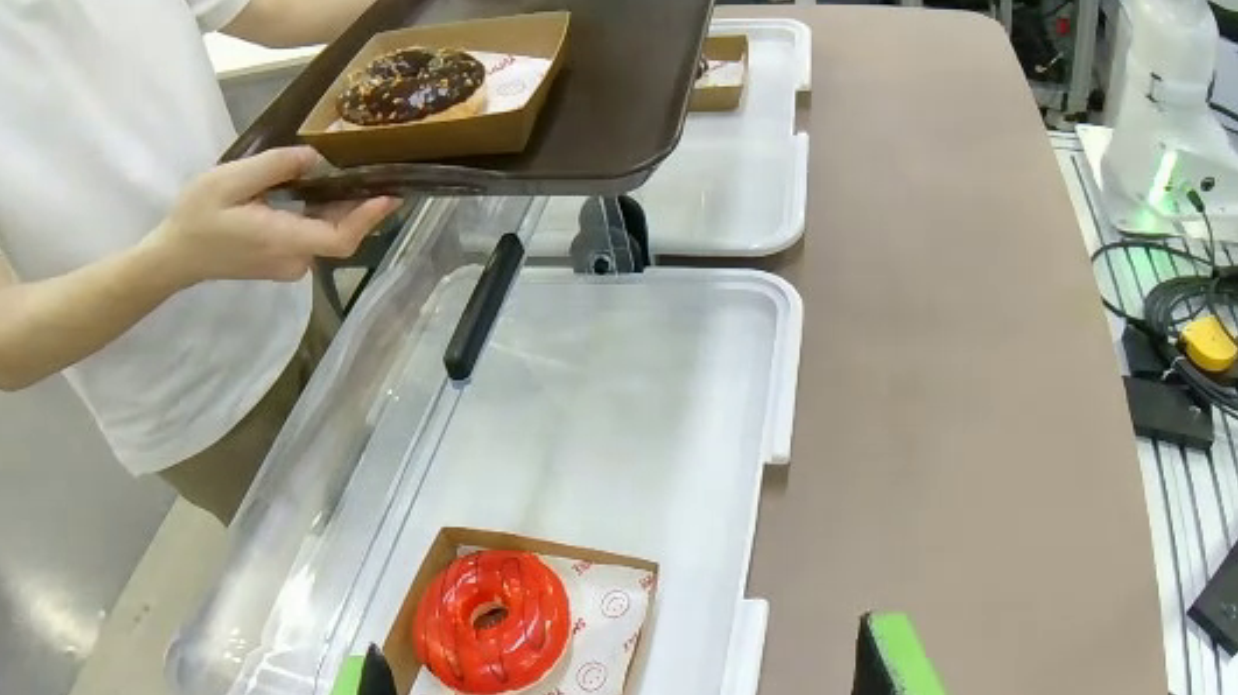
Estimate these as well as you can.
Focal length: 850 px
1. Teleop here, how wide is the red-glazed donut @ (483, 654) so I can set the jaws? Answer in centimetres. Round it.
9 cm
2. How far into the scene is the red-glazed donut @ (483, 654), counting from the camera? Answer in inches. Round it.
18 in
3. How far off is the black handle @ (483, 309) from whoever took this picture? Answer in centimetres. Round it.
40 cm
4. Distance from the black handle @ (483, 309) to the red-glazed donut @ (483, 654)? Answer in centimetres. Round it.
19 cm
